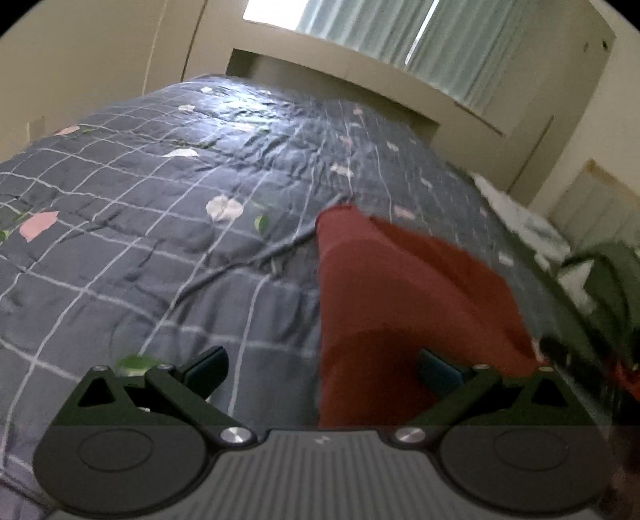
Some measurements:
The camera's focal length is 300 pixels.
Tell me the distance from the viewpoint to the spot at (283, 301). I need it in cm. Round it. 25cm
Tell me the distance from the viewpoint to the spot at (451, 59). I need it in cm. Round it. 164cm
Tell me the distance from the viewpoint to the spot at (482, 157). I need it in cm. Round it. 173cm
Tell me the distance from the viewpoint to the spot at (555, 287). I need it in cm. Round it. 67cm
